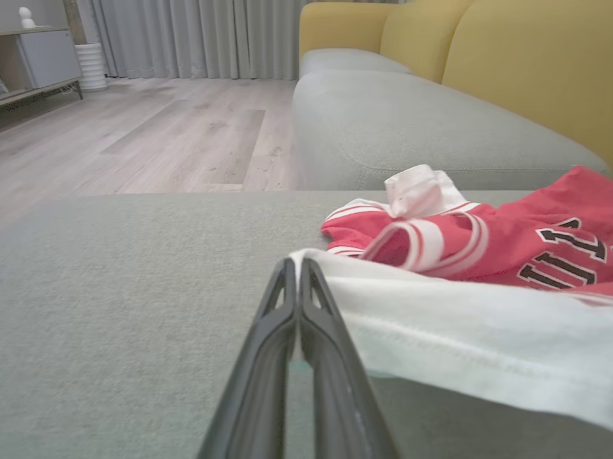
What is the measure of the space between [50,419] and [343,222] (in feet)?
0.744

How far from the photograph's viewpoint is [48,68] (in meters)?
1.979

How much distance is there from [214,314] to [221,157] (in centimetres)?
134.2

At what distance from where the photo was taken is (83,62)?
2447 mm

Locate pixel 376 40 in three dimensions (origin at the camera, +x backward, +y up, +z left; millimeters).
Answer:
(-2415, 1434, -529)

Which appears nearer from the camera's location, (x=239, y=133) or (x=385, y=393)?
(x=385, y=393)

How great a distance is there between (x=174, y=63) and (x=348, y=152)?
10.962 ft

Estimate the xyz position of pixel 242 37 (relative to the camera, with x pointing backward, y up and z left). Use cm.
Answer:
(-312.8, 190.5, 63.6)

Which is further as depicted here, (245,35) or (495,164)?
(245,35)

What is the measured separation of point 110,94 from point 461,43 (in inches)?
101.96

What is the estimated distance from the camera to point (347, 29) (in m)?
2.410

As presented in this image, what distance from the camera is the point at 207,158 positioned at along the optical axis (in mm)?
1423

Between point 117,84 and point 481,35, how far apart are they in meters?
3.016

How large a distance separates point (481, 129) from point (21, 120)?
2.509 metres

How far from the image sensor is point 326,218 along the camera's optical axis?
11.32 inches

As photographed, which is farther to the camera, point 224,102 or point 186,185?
point 224,102

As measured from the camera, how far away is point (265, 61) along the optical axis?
10.662ft

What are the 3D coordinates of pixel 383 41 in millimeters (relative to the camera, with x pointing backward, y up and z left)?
(-2359, 1391, -569)

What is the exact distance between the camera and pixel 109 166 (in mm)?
1322

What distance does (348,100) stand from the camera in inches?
33.98

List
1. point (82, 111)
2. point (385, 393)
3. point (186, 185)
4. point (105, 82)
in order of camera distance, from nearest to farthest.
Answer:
point (385, 393) → point (186, 185) → point (82, 111) → point (105, 82)

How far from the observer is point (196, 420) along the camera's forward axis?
14.5cm

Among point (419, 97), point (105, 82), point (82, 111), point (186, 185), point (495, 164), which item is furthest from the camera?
point (105, 82)
